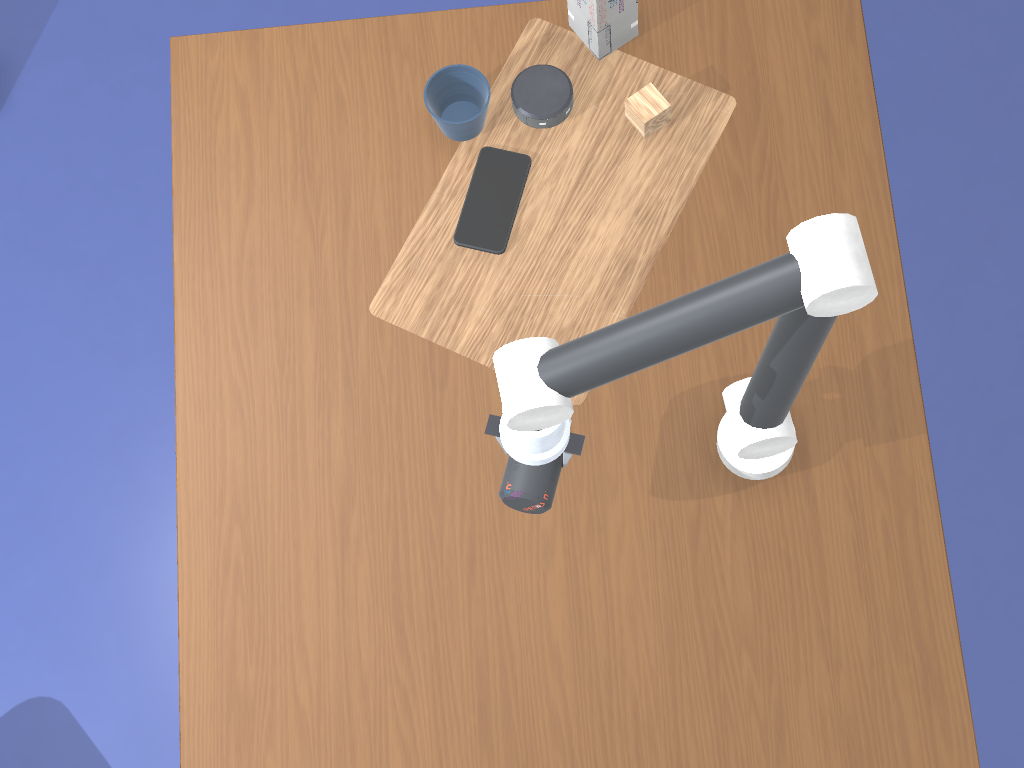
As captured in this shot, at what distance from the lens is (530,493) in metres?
2.364

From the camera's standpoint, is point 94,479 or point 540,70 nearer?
point 540,70

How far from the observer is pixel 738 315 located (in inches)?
80.57

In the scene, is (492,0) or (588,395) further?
(492,0)

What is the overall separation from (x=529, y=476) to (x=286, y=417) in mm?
387

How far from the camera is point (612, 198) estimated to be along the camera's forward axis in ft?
8.734

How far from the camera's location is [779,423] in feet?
7.824

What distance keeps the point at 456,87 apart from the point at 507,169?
13.5 centimetres

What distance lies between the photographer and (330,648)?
2.472m

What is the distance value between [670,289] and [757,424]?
0.302 m

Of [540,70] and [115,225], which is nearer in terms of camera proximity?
[540,70]

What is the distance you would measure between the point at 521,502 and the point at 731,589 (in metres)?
0.297

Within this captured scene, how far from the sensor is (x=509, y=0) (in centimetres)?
360.3

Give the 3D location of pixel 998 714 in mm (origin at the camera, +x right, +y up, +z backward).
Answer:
(764, -519, -3099)

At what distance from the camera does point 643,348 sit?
2096 mm

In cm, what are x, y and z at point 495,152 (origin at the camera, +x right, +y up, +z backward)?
(-2.2, 31.5, -268.8)

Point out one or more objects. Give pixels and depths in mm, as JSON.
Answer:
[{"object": "phone", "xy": [492, 200], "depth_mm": 2663}, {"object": "cup", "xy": [458, 100], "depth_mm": 2722}]

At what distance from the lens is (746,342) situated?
8.458 ft
